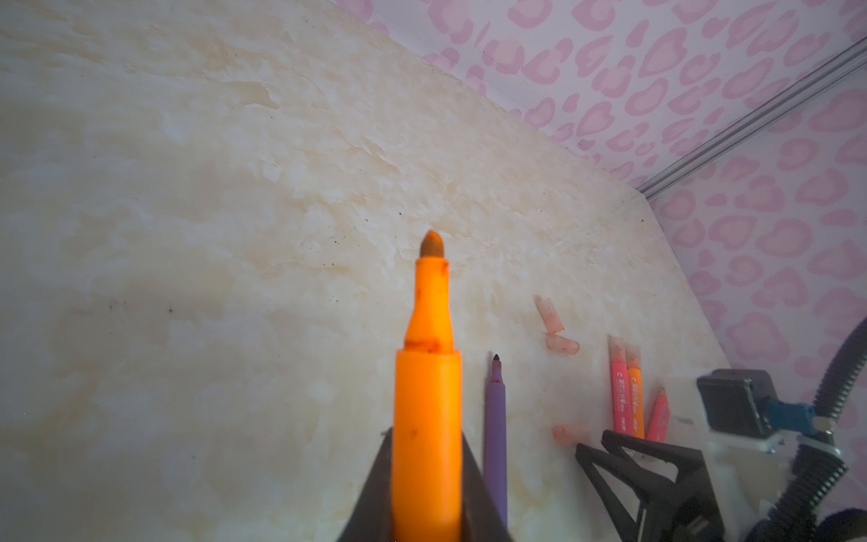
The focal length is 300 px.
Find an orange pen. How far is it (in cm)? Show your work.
Pixel: (426, 452)
Edge pixels: (395, 385), (461, 386)
Span in pixels = √((461 − 395)² + (386 − 385)²) = 66 px
Actual span ≈ 1.5 cm
Depth = focal length × actual span ÷ span in pixels = 300 × 1.5 ÷ 66 = 6.8 cm
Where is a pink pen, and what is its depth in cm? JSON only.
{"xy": [621, 398], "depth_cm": 33.8}
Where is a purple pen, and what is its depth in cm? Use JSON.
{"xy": [495, 392], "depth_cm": 25.1}
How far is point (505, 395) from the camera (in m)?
0.254
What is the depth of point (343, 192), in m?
0.273
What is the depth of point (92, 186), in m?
0.178
